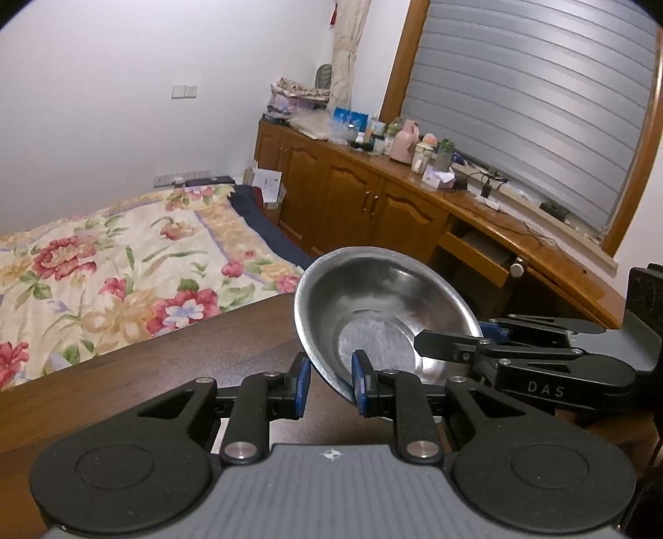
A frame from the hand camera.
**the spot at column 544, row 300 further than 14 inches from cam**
Yes

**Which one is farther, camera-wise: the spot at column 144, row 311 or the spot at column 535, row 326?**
The spot at column 144, row 311

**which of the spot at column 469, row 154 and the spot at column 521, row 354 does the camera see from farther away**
The spot at column 469, row 154

